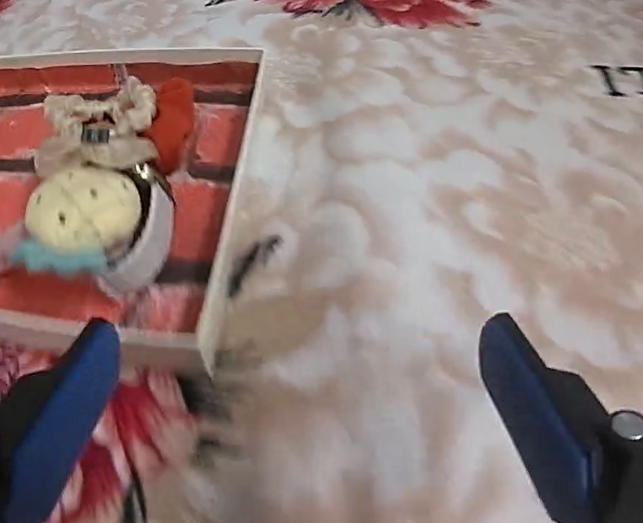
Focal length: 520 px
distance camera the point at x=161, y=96 About 0.302 meters from the camera.
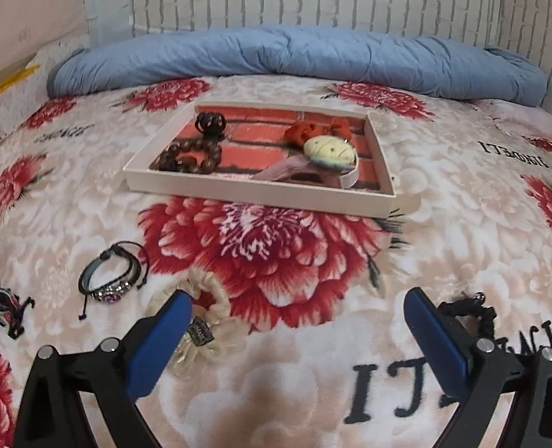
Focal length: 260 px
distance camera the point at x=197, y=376 About 0.165 meters from the camera.
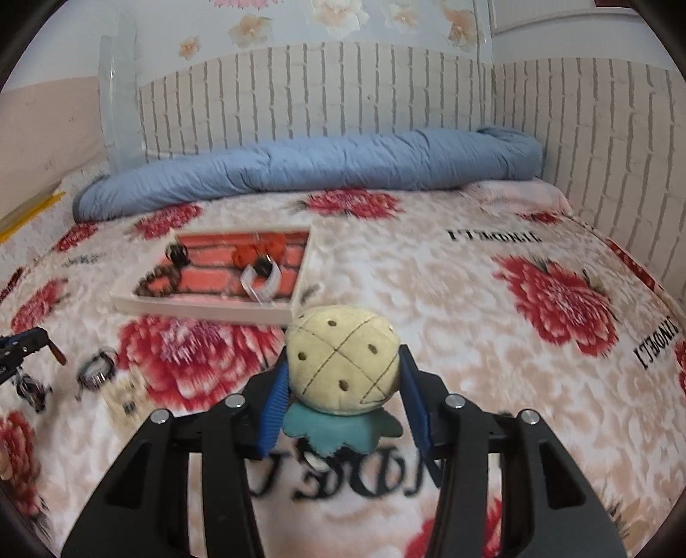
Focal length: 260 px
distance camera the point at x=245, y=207 About 0.706 meters from the camera.
